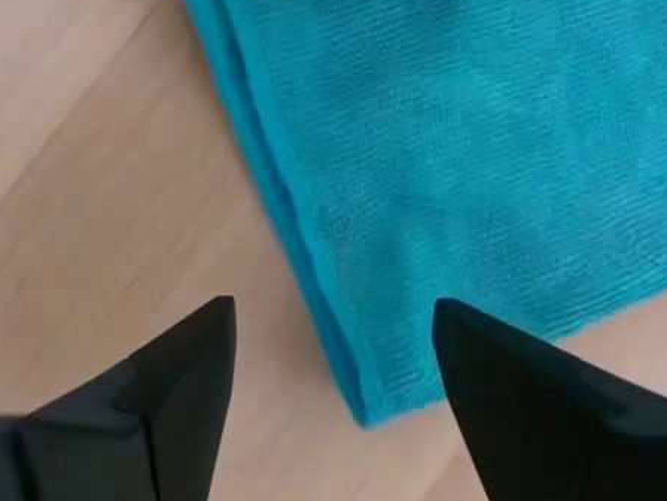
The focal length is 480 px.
1. Using depth, how far is point <480, 239> from point <444, 212>, in millimetres? Just the number.
13
2. does point <230, 190> sit further than 200 millimetres away from the lens
True or false?
false
3. I'd like to know which is nearer the camera: point <444, 212> or point <492, 486>.
point <492, 486>
